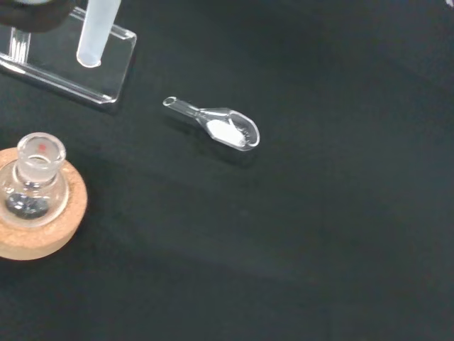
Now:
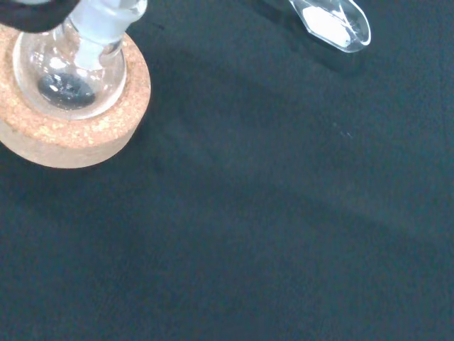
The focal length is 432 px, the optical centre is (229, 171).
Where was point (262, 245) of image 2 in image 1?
[175, 303]
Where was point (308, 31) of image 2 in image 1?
[212, 138]
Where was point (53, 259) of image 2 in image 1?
[19, 324]
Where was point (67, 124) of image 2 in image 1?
[28, 232]
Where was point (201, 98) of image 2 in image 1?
[128, 197]
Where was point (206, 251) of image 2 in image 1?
[132, 311]
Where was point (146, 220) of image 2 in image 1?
[86, 291]
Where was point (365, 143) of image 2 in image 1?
[258, 218]
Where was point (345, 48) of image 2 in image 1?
[241, 148]
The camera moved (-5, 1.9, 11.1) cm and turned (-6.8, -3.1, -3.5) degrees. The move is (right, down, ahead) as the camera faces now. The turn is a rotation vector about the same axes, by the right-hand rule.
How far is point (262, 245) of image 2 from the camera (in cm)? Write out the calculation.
In image 1: (175, 303)
Lens distortion: small
Corrected for the turn = (175, 303) rotated by (6.8, 3.1, 3.5) degrees = (194, 245)
Disparity in x = 194 - 262 = -68 px
Pixels from centre = 194 - 229 = -35 px
Depth = (focal length · move right - pixels from centre · move ahead) / disparity = (432 · (-5) - (-35) · 11.1) / (-68) = (-2160 - (-388.5)) / (-68) = -1771.5 / (-68) = 26.1 cm
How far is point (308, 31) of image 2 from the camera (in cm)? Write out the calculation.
In image 1: (212, 138)
Lens distortion: small
Corrected for the turn = (212, 138) rotated by (6.8, 3.1, 3.5) degrees = (239, 85)
Disparity in x = 239 - 308 = -69 px
Pixels from centre = 239 - 229 = 10 px
Depth = (focal length · move right - pixels from centre · move ahead) / disparity = (432 · (-5) - 10 · 11.1) / (-69) = (-2160 - 111) / (-69) = -2271 / (-69) = 32.9 cm
